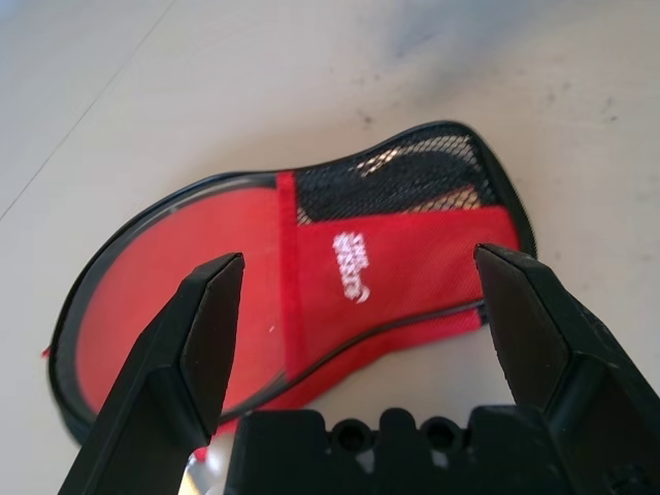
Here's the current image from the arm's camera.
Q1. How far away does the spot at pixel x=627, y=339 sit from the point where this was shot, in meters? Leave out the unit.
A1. 0.17

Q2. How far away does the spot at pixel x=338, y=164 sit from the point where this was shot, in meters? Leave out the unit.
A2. 0.25

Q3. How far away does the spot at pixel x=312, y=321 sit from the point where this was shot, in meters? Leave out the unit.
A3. 0.20

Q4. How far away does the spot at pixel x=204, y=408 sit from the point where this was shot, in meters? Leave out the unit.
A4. 0.09

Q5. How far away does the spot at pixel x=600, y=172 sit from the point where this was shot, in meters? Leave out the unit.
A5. 0.22

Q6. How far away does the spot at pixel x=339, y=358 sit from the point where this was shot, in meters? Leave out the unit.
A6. 0.19

